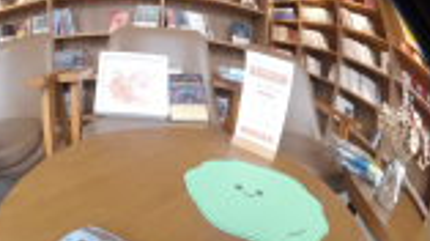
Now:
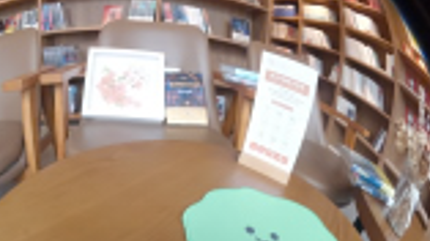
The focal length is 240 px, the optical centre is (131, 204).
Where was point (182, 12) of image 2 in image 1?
[184, 17]
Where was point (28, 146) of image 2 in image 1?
[46, 137]
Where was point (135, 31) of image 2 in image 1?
[141, 36]
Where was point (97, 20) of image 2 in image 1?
[104, 26]
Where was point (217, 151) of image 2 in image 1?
[214, 136]
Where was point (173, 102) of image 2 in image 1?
[177, 100]
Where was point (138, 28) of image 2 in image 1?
[143, 33]
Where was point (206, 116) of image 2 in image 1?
[206, 112]
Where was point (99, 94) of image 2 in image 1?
[110, 93]
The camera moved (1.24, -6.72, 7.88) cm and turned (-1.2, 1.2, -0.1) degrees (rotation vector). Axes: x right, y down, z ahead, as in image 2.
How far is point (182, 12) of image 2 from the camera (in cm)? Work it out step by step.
In image 1: (184, 17)
Lens distortion: too large to triangulate
Depth ≈ 128.7 cm
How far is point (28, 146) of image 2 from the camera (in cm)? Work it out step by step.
In image 1: (46, 137)
Lens distortion: too large to triangulate
Depth ≈ 72.3 cm
